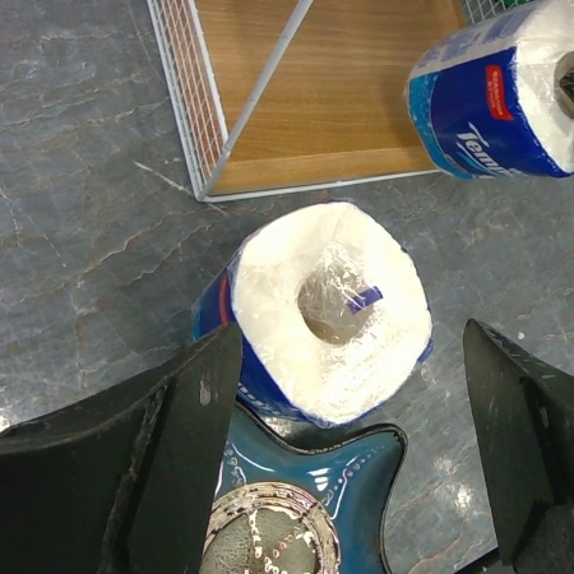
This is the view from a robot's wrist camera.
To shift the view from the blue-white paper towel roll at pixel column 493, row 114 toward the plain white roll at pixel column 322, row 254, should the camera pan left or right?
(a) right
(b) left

b

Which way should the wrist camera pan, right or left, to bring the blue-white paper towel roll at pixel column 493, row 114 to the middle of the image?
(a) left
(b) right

b

